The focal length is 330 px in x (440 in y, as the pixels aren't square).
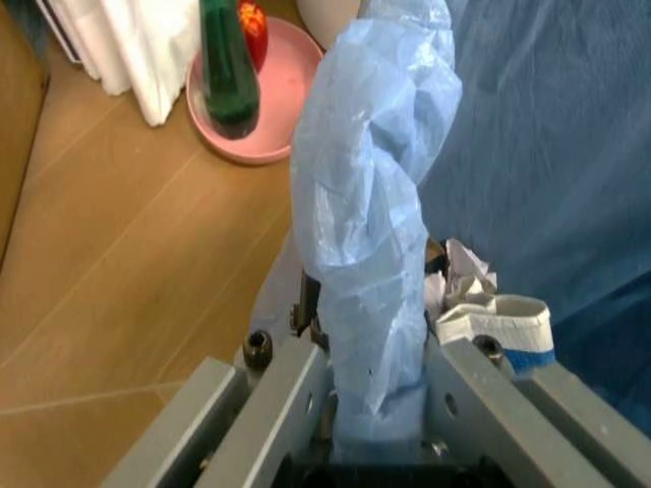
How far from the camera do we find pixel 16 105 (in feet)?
1.434

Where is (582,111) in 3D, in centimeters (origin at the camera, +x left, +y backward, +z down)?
(-13.4, -16.8, -5.1)

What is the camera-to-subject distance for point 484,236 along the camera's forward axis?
22.7cm

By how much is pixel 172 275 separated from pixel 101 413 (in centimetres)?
13.8

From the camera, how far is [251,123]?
1.601 feet

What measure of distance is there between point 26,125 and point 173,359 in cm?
32.9

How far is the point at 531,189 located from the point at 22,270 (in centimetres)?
54.8

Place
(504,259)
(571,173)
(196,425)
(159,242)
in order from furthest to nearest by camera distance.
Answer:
(159,242) → (504,259) → (571,173) → (196,425)

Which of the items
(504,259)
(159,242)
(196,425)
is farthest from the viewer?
(159,242)

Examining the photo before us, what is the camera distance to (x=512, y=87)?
178mm

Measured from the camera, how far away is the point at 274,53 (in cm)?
54.2

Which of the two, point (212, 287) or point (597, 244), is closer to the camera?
point (597, 244)

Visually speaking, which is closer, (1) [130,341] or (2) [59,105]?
(1) [130,341]

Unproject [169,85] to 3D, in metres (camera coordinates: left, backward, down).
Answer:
(0.222, -0.478, -0.173)

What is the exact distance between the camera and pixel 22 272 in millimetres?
410

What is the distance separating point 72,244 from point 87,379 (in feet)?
0.453

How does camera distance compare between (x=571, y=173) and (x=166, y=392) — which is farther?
(x=166, y=392)

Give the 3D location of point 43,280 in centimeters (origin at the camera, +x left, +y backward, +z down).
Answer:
(34.9, -40.9, 3.4)

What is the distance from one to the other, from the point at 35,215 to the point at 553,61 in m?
0.568

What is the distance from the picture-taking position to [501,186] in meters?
0.207

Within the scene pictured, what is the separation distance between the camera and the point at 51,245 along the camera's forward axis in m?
0.425

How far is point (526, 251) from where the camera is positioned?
21.8cm

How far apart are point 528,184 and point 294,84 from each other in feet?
1.339
